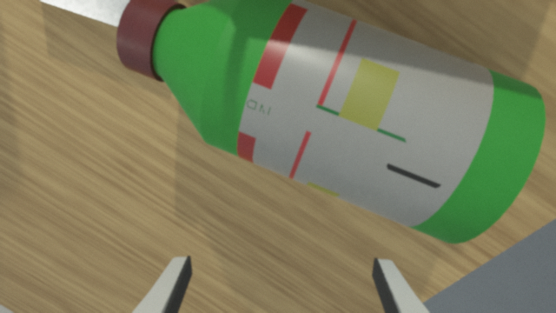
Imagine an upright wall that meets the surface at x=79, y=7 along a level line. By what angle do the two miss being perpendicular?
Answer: 0°
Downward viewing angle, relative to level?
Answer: 58°
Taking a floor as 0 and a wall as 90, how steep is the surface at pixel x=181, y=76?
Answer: 33°
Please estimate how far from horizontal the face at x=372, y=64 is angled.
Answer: 52°
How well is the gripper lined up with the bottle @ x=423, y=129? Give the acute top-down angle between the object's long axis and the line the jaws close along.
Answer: 17°
